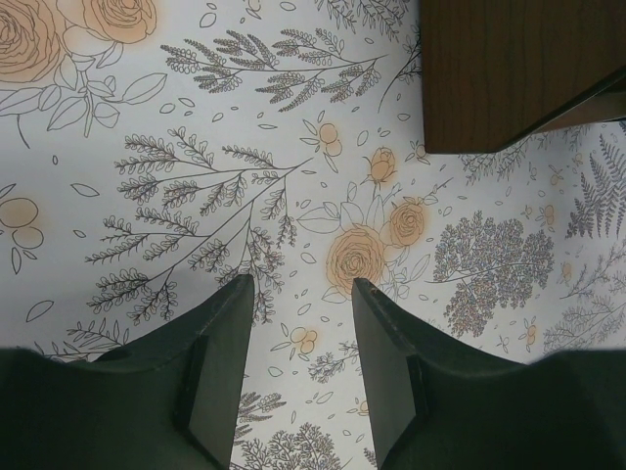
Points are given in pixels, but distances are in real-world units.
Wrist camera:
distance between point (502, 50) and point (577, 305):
261 millimeters
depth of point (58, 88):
143 millimeters
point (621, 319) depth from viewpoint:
372 millimeters
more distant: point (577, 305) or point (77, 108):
point (577, 305)
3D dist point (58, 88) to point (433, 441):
166 millimeters
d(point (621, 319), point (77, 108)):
476 millimeters
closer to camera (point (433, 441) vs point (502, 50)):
point (433, 441)
